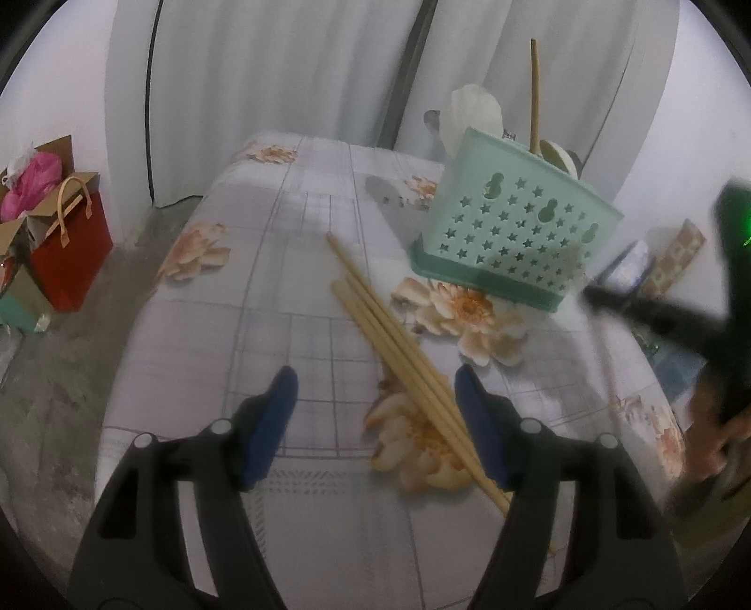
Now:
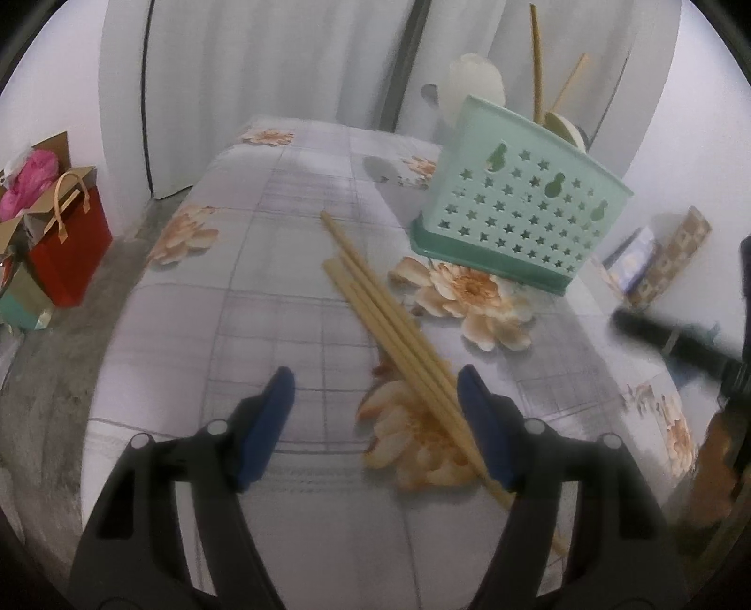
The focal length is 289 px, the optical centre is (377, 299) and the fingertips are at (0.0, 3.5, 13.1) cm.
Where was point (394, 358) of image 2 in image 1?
[397, 372]
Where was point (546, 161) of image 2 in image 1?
[540, 188]
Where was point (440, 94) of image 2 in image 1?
[442, 121]
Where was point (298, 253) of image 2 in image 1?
[307, 273]
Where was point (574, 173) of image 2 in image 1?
[567, 198]
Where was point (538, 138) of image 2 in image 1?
[533, 167]
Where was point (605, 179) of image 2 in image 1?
[596, 204]
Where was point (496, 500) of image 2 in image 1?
[491, 501]
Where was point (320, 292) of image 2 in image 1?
[328, 311]
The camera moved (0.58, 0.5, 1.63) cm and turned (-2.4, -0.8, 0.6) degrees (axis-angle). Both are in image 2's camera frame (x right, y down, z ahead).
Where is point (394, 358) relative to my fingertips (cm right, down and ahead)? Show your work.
Match in image 1: (397, 372)
Lens distortion: small
Corrected for the turn = (397, 372) rotated by (2.4, 0.8, -0.6) degrees = (402, 359)
Shift in x = 402 − 394 = 8 px, too small to triangulate
Depth ≈ 17.1 cm
Right of the camera = (x − centre x) × depth ÷ focal length = (394 − 377) × 17.1 ÷ 289 = 1.0 cm
Down from the camera = (y − centre y) × depth ÷ focal length = (358 − 299) × 17.1 ÷ 289 = 3.5 cm
Offset = (right, down, depth) − fingertips = (1.0, 3.5, 17.1) − (0.0, 3.5, 13.1) = (1.0, 0.0, 4.0) cm
If I closed now, would that point be between the fingertips? no
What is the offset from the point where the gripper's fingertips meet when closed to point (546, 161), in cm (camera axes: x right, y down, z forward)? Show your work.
Match in image 1: (540, 188)
Lens distortion: too large to triangulate
Depth ≈ 17.5 cm
Right of the camera ≈ 13.0 cm
Down from the camera ≈ -10.6 cm
Offset = (right, down, depth) − fingertips = (13.0, -10.6, 17.5) − (0.0, 3.5, 13.1) = (13.0, -14.1, 4.4) cm
If I closed now, would that point be between the fingertips? no
